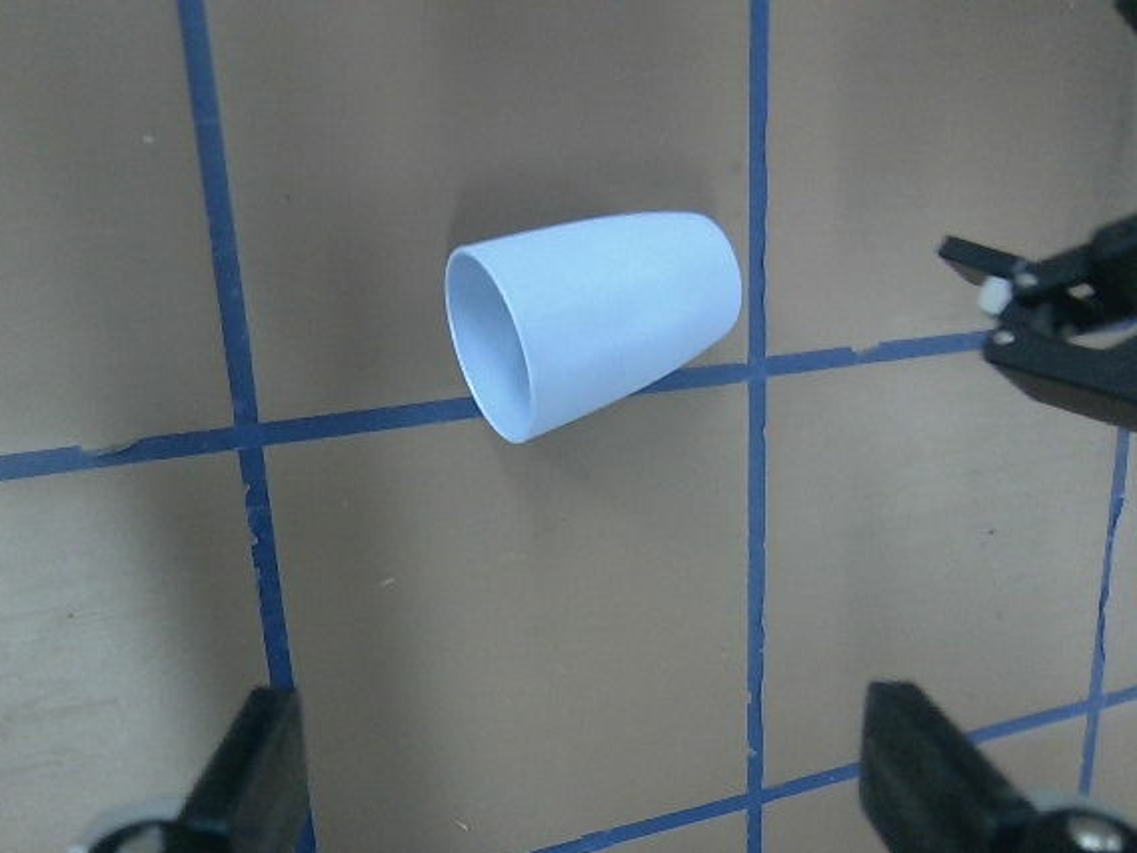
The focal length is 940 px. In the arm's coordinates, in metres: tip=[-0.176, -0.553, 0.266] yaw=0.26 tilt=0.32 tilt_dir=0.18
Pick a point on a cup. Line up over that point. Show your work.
Cup: pixel (570, 314)
Spot straight below the gripper: (364, 437)
Offset right in the picture ≈ 0.068 m
Offset up in the picture ≈ 0.053 m
Picture right, in the arm's axes = (cos(yaw), sin(yaw)) = (cos(0.26), sin(0.26)) = (0.966, 0.257)
Picture up, in the arm's axes = (-sin(yaw), cos(yaw)) = (-0.257, 0.966)
Move = offset right × picture right + offset up × picture up = 0.068 × (0.966, 0.257) + 0.053 × (-0.257, 0.966) = (0.052, 0.069) m
Goal = tip + move = (-0.176, -0.553) + (0.052, 0.069) = (-0.124, -0.484) m
Length of the move = √(0.052² + 0.069²) = 0.086 m
Lined up before moving (within 0.02 m)? 0.086 ≥ 0.02, so no
